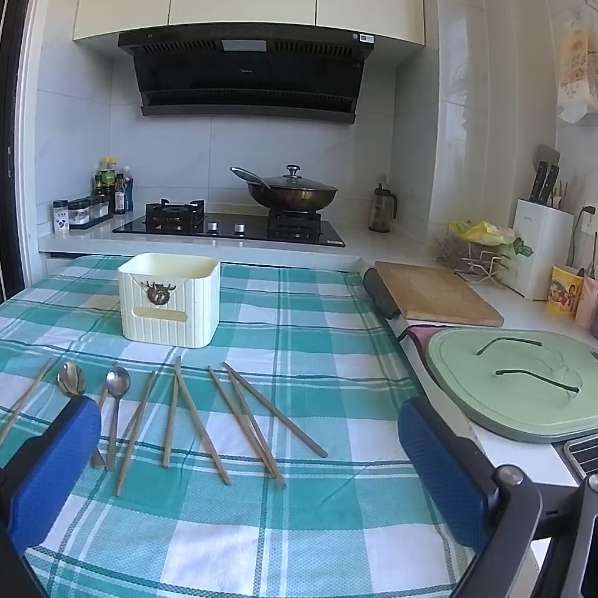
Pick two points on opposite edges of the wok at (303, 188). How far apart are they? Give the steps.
True size ≈ 30.4 cm
Opposite edges: (248, 188), (336, 188)
Size in the image = 336 − 248 = 88 px
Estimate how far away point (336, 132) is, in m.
1.407
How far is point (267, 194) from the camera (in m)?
1.156
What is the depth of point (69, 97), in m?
1.091
